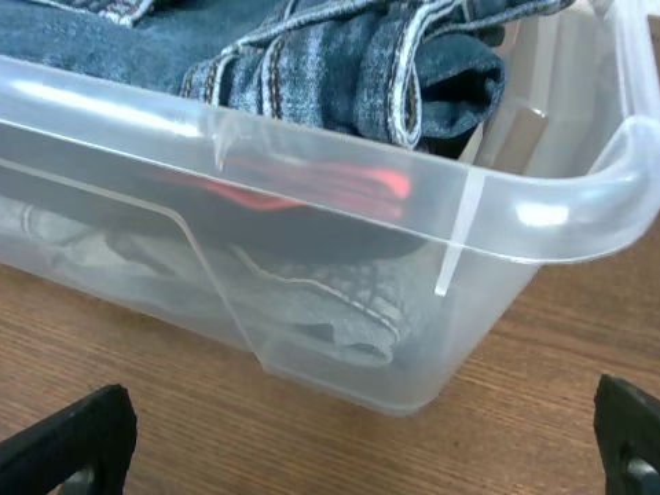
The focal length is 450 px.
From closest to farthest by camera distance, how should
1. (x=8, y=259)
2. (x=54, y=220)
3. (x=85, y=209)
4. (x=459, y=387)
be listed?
(x=85, y=209) → (x=54, y=220) → (x=459, y=387) → (x=8, y=259)

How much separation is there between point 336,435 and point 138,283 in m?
0.097

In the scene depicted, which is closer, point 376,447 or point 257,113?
point 257,113

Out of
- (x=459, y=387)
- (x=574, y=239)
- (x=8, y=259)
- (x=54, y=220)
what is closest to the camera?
(x=574, y=239)

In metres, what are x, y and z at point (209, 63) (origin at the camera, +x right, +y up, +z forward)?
(-0.031, 0.048, 0.117)

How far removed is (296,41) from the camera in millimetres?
110

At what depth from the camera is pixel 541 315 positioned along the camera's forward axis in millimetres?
210

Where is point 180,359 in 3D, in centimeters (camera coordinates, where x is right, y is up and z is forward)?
(-6.4, -4.9, 19.6)

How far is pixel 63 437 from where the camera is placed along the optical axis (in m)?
0.075

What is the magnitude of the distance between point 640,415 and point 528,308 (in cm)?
14.2

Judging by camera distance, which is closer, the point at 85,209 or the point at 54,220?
the point at 85,209

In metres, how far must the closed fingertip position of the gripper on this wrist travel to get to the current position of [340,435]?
0.090

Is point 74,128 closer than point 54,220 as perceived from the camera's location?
Yes

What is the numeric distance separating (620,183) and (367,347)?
3.62 inches

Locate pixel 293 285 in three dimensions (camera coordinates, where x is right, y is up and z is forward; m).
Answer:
(-0.011, -0.011, 0.132)

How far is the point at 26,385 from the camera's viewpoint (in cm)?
18.8

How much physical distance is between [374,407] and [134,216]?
0.376 ft

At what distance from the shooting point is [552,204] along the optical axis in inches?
2.62

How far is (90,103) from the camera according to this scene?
0.279ft

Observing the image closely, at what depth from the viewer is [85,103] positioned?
85 mm

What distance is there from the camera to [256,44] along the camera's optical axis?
0.410ft

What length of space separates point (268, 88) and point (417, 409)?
5.18 inches

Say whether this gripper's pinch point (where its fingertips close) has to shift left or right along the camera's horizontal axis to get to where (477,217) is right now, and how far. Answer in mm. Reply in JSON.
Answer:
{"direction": "right", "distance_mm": 19}

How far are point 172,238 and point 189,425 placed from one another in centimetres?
8.5

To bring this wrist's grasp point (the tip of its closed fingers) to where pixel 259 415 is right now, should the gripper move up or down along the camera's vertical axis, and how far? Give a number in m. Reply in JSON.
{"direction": "down", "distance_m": 0.033}

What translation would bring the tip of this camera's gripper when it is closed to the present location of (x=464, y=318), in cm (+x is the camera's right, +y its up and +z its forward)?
(3.0, 1.7, 1.6)

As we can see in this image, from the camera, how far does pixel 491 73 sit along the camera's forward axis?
5.38 inches
